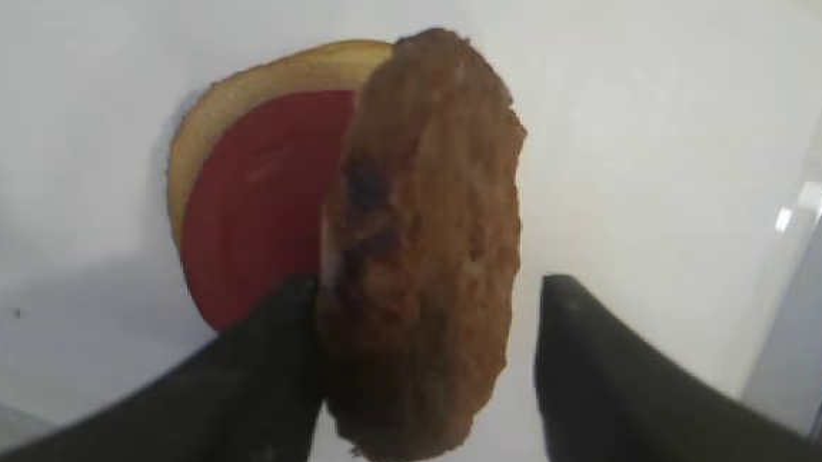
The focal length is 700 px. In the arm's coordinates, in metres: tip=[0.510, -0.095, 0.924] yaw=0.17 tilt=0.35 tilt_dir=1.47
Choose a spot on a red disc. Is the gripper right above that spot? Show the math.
Red disc: pixel (260, 219)
Going straight down, the gripper lands at: (433, 326)
Gap right in the picture ~ -0.038 m
Gap up in the picture ~ 0.013 m
Picture right, in the arm's axes = (cos(yaw), sin(yaw)) = (cos(0.17), sin(0.17)) = (0.986, 0.169)
Picture up, in the arm's axes = (-sin(yaw), cos(yaw)) = (-0.169, 0.986)
Move = gap right * picture right + gap up * picture up = -0.038 * (0.986, 0.169) + 0.013 * (-0.169, 0.986) = (-0.040, 0.006) m
Goal = tip + move = (0.510, -0.095) + (-0.040, 0.006) = (0.470, -0.089) m
Length of the move = sqrt((-0.040)**2 + 0.006**2) = 0.040 m
Lined up (within 0.02 m)? 0.040 >= 0.02, so no
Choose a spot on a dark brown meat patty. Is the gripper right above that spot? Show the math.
Dark brown meat patty: pixel (423, 248)
Going straight down, the gripper lands at: (433, 326)
Gap right in the picture ~ -0.003 m
Gap up in the picture ~ 0.016 m
Picture right, in the arm's axes = (cos(yaw), sin(yaw)) = (cos(0.17), sin(0.17)) = (0.986, 0.169)
Picture up, in the arm's axes = (-sin(yaw), cos(yaw)) = (-0.169, 0.986)
Move = gap right * picture right + gap up * picture up = -0.003 * (0.986, 0.169) + 0.016 * (-0.169, 0.986) = (-0.006, 0.015) m
Goal = tip + move = (0.510, -0.095) + (-0.006, 0.015) = (0.504, -0.080) m
Length of the move = sqrt((-0.006)**2 + 0.015**2) = 0.016 m
Lined up (within 0.02 m)? 0.016 < 0.02, so yes
